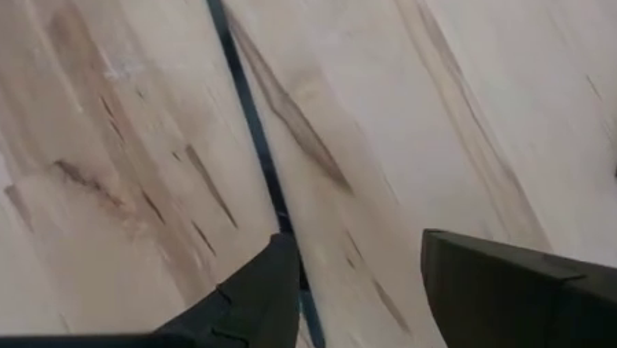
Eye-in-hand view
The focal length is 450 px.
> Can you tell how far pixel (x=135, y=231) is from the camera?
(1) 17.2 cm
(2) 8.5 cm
(1) 17.2 cm
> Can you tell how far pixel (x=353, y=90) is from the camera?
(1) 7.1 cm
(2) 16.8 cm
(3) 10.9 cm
(2) 16.8 cm
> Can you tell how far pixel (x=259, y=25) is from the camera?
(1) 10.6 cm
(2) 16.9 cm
(2) 16.9 cm
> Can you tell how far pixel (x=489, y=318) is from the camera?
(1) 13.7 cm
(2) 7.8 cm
(2) 7.8 cm
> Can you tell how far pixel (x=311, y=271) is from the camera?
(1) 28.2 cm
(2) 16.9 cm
(2) 16.9 cm
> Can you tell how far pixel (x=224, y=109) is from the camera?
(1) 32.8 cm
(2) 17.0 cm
(2) 17.0 cm
